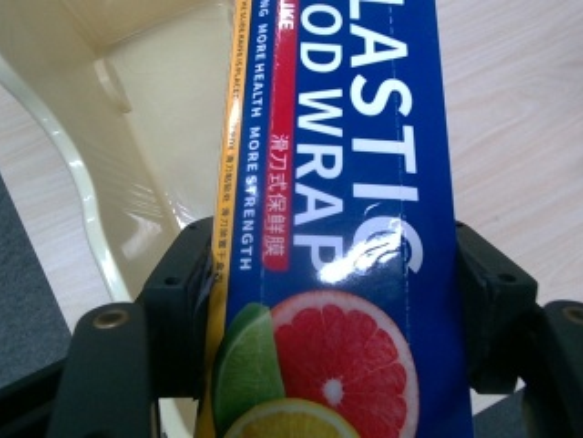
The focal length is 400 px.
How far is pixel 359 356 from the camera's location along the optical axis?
0.258 feet

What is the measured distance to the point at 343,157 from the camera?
9.4cm

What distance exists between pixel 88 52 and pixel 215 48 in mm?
114

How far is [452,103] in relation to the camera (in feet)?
1.299

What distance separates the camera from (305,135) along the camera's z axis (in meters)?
0.095

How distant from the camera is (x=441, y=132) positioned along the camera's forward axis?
0.099 meters

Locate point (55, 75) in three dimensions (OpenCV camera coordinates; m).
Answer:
(-0.147, -0.089, 0.242)

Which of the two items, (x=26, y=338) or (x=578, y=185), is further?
(x=26, y=338)

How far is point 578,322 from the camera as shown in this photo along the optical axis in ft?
0.222

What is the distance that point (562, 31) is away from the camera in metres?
0.411

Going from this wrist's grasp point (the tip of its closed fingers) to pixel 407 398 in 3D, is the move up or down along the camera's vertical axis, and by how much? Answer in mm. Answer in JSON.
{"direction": "down", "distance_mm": 28}

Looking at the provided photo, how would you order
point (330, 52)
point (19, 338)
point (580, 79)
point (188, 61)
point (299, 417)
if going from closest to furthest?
point (299, 417), point (330, 52), point (188, 61), point (580, 79), point (19, 338)

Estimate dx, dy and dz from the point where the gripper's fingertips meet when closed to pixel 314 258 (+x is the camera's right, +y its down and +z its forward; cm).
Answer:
(-0.3, 0.1, -2.8)

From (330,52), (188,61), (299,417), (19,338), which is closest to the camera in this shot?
(299,417)

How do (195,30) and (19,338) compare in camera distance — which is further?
(19,338)

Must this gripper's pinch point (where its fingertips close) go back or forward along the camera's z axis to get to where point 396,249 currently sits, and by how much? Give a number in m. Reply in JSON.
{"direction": "back", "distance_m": 0.026}

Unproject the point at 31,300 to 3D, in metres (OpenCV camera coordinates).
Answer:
(-0.638, 0.199, 0.954)

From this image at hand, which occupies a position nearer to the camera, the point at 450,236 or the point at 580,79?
the point at 450,236

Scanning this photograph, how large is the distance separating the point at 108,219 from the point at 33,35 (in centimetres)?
12.4

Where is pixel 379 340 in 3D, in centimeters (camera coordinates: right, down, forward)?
(1.8, 2.5, 8.0)

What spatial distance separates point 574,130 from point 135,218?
42.4 cm

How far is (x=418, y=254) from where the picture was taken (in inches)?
3.44

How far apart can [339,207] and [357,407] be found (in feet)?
0.135

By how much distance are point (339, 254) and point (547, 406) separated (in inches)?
1.76

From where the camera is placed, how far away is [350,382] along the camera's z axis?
7.7 centimetres

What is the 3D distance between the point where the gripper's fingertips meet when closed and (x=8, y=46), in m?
0.194

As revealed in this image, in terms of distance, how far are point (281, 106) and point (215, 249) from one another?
0.128 ft
